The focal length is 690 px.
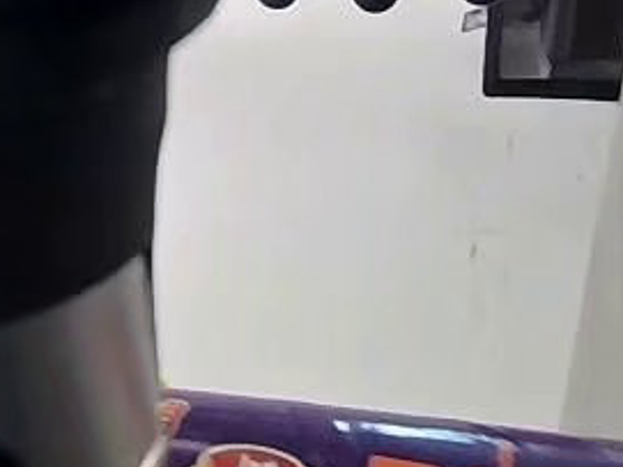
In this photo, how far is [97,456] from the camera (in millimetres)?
72

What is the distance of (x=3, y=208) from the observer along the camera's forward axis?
2.18 inches

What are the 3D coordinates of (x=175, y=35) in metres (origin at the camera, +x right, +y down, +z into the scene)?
(-0.011, -0.017, 0.056)

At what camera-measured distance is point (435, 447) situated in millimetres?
172

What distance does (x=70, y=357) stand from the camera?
0.065m

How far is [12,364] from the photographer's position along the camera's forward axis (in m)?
0.063

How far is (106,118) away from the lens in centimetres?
5.6

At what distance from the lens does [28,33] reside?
4.8cm

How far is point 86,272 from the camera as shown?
6.2cm

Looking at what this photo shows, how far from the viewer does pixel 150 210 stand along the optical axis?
6.7cm
